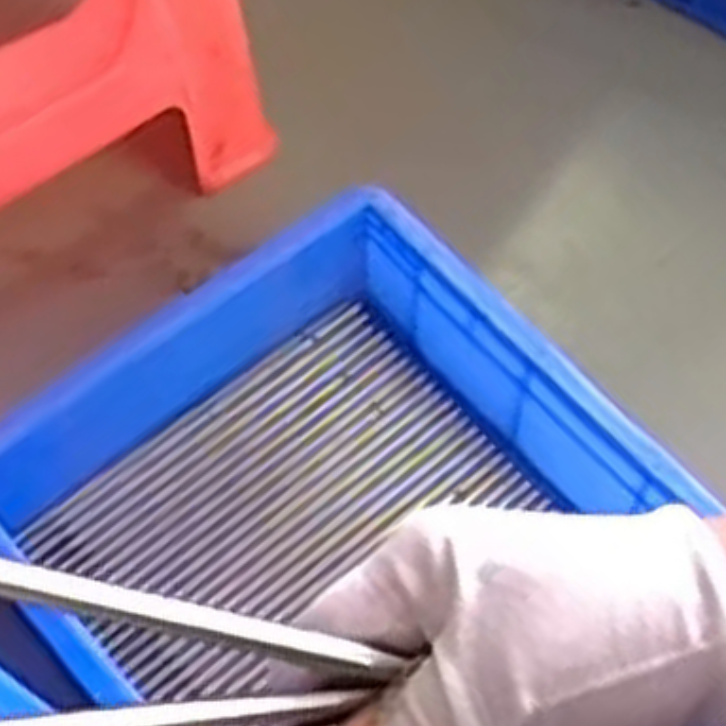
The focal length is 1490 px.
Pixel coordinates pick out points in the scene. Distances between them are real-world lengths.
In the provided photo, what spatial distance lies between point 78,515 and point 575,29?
1.718ft

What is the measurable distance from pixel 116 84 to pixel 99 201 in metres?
0.138

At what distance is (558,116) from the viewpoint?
1103 mm

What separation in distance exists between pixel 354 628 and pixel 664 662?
0.072 meters

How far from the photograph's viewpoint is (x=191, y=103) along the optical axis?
0.934 meters

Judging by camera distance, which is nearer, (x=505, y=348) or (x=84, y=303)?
(x=505, y=348)

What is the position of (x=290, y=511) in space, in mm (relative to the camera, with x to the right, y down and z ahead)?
(-41, 86, 878)

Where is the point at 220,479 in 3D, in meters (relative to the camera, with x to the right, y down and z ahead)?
(-0.082, 0.067, 0.878)

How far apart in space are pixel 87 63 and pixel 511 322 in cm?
28.3

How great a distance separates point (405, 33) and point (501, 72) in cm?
9.8

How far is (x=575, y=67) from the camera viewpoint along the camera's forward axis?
3.609 ft

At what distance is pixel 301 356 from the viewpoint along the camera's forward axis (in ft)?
2.985

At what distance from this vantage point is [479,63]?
115.8cm

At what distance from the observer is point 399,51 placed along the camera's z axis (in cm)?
120.3

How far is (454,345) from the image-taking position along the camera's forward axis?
0.896m

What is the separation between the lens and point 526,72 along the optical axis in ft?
3.709

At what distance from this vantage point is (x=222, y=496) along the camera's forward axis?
877 millimetres

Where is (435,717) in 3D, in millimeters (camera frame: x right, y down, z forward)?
(16, 78, 334)

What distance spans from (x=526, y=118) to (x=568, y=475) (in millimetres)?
368
